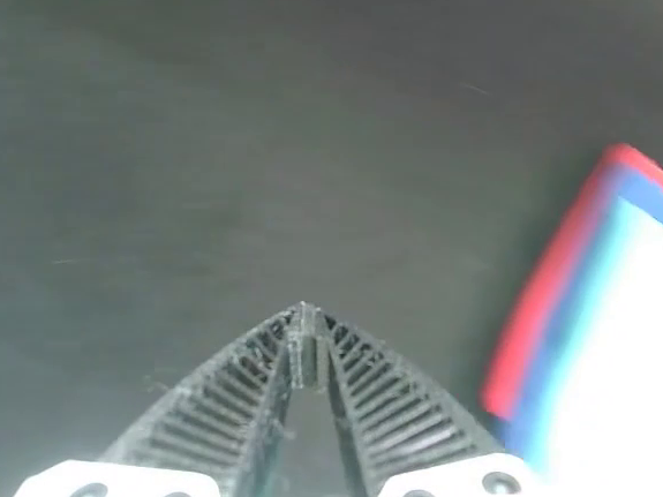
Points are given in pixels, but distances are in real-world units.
The straight-line distance between the spot at pixel x=423, y=442 and the spot at pixel x=657, y=65 is 0.26 m.
The straight-line distance between the spot at pixel x=210, y=172 and the spot at pixel x=13, y=275 is 0.10 m.
Measured from the camera, the spot at pixel x=210, y=172 is 0.24 m away.
The Euclidean distance from the spot at pixel x=187, y=255 to the spot at pixel x=150, y=89 measures 0.08 m.
The spot at pixel x=431, y=15 is at a depth of 0.26 m.
The spot at pixel x=150, y=89 lies at roughly 0.24 m from the camera.
The spot at pixel x=423, y=442 has a depth from the camera of 0.09 m.
